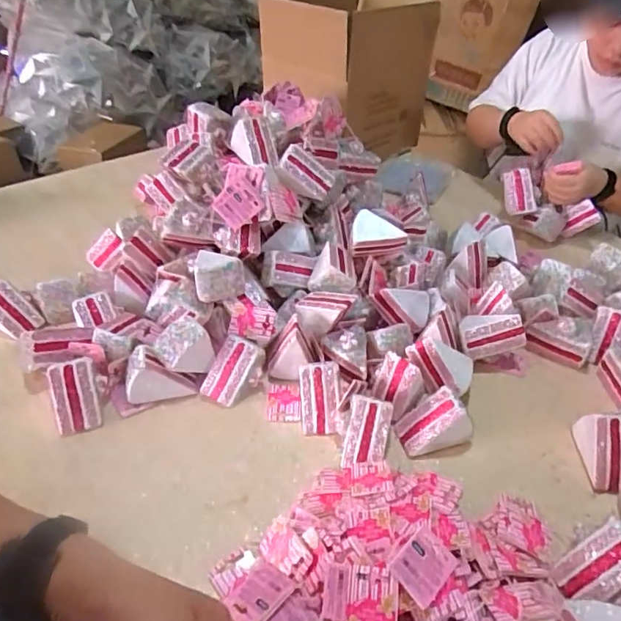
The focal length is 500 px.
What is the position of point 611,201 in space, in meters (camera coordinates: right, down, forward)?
(0.662, -0.238, 1.078)

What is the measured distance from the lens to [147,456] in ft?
2.17

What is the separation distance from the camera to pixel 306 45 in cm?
128.7

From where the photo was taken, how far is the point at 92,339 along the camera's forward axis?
72.4 centimetres

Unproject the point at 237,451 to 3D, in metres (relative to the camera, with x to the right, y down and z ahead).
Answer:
(-0.094, 0.183, 0.662)

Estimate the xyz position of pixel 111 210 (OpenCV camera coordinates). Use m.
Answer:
(-0.463, -0.233, 1.193)

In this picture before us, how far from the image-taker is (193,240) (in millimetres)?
835

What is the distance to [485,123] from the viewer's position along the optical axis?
1251 mm

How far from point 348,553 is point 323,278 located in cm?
40.2

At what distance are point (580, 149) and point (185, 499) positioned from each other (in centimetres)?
114.8

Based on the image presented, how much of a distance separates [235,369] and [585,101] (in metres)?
1.05

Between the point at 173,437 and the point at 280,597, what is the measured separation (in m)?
0.26

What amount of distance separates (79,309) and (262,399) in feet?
1.05

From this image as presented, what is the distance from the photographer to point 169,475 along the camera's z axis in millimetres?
639

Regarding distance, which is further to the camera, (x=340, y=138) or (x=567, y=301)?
(x=340, y=138)

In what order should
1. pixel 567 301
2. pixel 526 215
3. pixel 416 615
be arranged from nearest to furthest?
pixel 416 615
pixel 567 301
pixel 526 215

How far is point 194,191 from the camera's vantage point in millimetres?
878

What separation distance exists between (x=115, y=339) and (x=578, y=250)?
939 millimetres

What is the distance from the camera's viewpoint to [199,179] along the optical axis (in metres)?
0.86

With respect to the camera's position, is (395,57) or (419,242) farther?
(395,57)

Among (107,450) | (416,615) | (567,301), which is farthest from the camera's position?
(567,301)

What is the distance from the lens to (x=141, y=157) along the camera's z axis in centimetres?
131.9

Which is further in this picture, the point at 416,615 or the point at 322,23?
the point at 322,23
